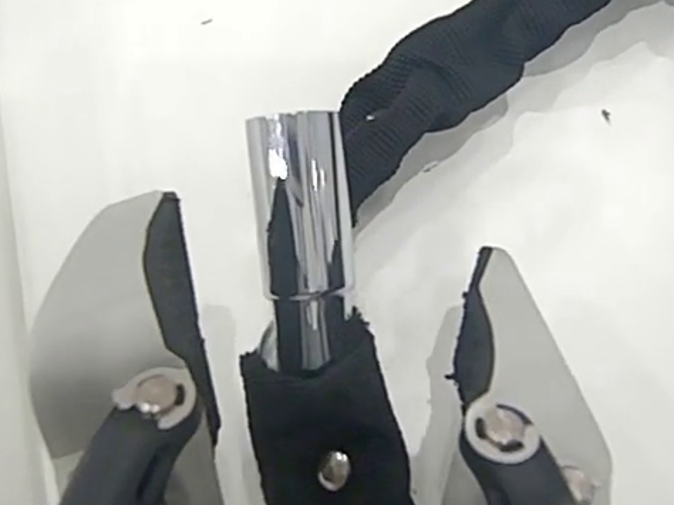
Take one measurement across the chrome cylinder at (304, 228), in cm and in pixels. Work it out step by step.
True size ≈ 4.6 cm
Edges: (296, 111), (314, 369)
Size in pixels = √((314 − 296)² + (369 − 111)²) = 259 px
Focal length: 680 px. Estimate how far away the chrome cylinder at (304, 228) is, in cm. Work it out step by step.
Depth = focal length × true size ÷ size in pixels = 680 × 4.6 ÷ 259 = 12.1 cm
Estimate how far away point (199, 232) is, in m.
0.171
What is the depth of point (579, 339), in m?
0.155
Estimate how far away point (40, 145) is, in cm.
18.4
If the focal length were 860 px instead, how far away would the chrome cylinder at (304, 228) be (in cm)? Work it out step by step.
Depth = focal length × true size ÷ size in pixels = 860 × 4.6 ÷ 259 = 15.3 cm
